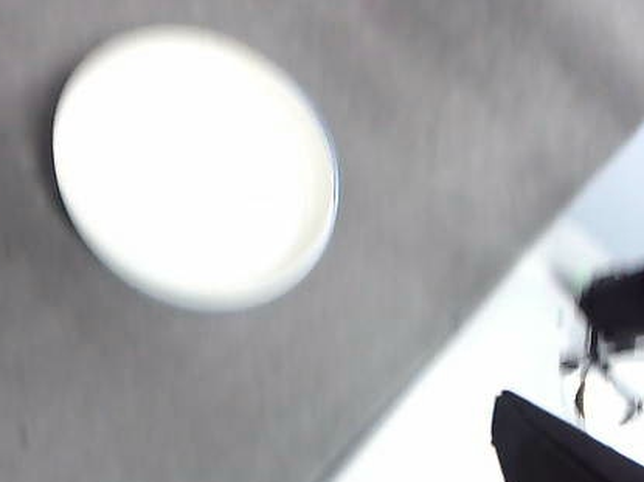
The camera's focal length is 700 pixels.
Estimate the left/right move needed to align the gripper with the white plate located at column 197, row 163.
(a) right 2.8 cm
(b) left 2.8 cm
Answer:
b
Along the viewing direction, how far away is the white plate?
(a) 26.3 cm
(b) 50.7 cm
Answer:
b
